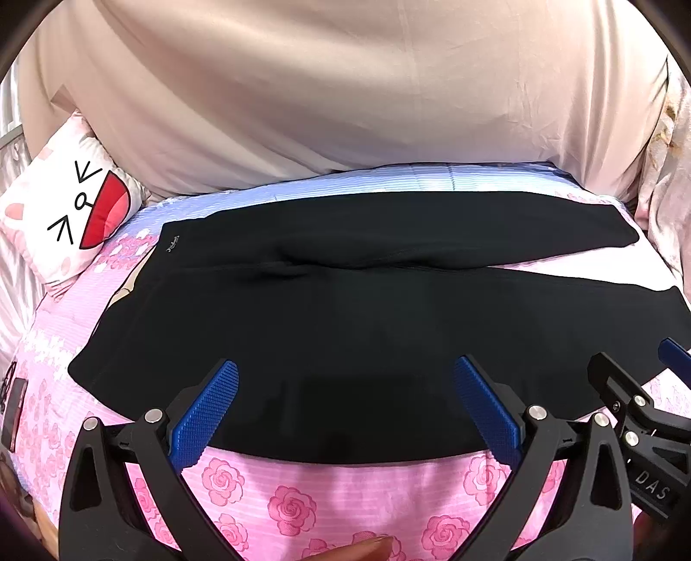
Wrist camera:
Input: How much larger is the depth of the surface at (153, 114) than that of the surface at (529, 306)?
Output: The surface at (153, 114) is 9.3 cm farther back.
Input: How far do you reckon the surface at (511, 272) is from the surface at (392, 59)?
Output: ~28.9 cm
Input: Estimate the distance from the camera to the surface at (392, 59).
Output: Looks like 23.9 cm.
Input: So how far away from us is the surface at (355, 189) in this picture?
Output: 40.9 cm from the camera.
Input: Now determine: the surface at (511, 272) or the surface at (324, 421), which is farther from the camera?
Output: That would be the surface at (511, 272).
